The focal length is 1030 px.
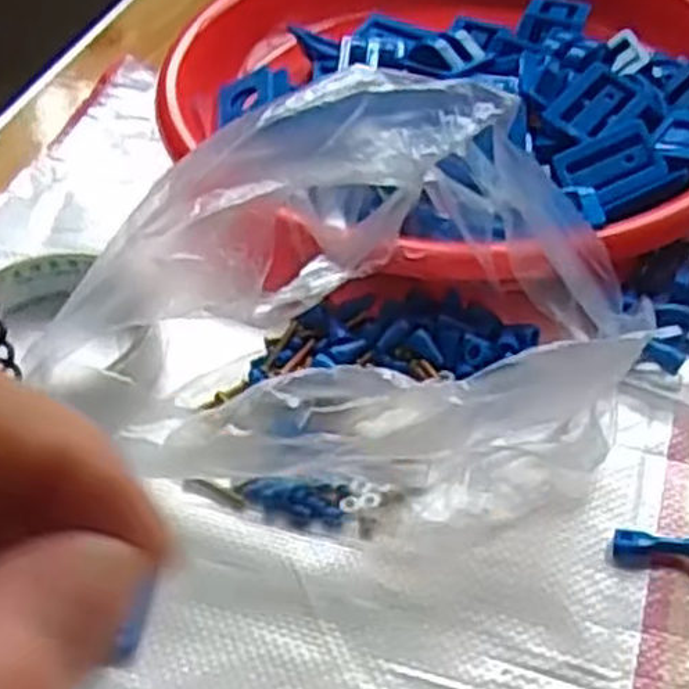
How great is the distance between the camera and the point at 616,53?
54.9cm

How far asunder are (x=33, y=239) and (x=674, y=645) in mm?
332

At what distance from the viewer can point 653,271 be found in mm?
442

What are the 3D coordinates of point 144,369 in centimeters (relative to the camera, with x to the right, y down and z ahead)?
(-7.9, 1.0, 41.2)

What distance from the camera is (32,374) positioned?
0.362m

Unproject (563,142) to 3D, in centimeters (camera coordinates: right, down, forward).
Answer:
(10.3, -9.6, 48.2)

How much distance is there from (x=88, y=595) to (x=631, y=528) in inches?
10.56

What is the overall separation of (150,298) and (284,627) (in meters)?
0.123

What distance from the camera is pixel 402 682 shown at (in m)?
0.322

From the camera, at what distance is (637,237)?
429 millimetres

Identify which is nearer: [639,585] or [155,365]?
[639,585]

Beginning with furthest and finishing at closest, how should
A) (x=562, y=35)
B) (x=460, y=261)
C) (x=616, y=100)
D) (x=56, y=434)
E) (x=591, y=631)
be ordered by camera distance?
(x=562, y=35)
(x=616, y=100)
(x=460, y=261)
(x=591, y=631)
(x=56, y=434)

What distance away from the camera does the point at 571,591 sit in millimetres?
343

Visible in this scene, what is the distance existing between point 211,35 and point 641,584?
14.64 inches

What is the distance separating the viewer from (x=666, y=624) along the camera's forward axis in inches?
13.03

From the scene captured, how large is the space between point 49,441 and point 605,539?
0.266 m

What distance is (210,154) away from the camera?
37.7 cm

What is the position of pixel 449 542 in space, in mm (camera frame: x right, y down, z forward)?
(37, 69, 358)

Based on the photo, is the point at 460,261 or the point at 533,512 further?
the point at 460,261

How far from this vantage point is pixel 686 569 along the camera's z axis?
0.346 metres

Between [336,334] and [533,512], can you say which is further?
[336,334]

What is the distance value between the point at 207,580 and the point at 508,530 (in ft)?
0.344

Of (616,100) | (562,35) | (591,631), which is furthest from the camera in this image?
(562,35)
